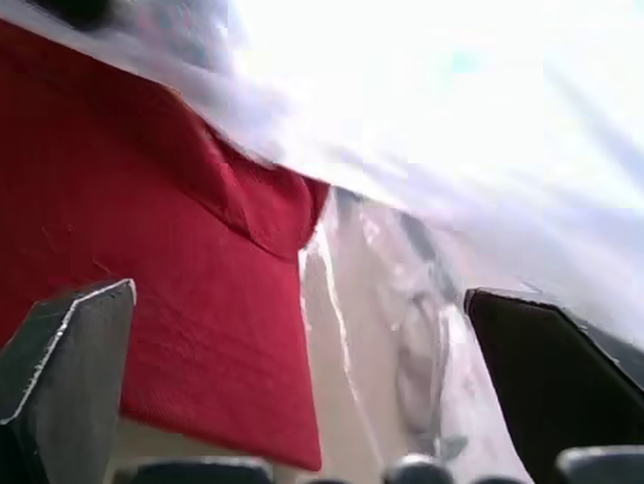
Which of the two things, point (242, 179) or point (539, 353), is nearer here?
point (539, 353)

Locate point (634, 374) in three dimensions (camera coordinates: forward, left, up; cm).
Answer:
(6.6, -3.6, -1.5)

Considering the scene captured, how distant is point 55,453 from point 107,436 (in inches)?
0.87

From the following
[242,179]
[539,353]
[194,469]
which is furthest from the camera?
[242,179]

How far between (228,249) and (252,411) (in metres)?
0.050

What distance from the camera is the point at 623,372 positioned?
0.220ft

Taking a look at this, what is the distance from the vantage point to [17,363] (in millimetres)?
61

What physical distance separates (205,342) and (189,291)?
1.5 cm

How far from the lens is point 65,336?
6.6 centimetres

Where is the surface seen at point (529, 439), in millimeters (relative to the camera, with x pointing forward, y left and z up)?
(88, -32, -31)

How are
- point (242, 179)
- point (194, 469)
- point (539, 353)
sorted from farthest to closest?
point (242, 179), point (539, 353), point (194, 469)

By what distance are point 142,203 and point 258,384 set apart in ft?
0.207

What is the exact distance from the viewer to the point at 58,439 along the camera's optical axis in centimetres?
6.0

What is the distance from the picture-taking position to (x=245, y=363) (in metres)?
0.163

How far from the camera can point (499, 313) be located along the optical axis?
95 millimetres

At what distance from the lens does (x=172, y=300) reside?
15.0 centimetres

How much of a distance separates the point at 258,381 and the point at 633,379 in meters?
0.116

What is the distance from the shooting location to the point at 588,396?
0.072 m

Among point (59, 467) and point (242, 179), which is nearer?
point (59, 467)

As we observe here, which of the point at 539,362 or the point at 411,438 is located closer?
the point at 539,362

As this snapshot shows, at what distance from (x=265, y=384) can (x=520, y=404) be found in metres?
0.092

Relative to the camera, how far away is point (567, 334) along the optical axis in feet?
0.251

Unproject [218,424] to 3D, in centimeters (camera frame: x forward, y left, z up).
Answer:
(14.9, 2.8, -5.0)
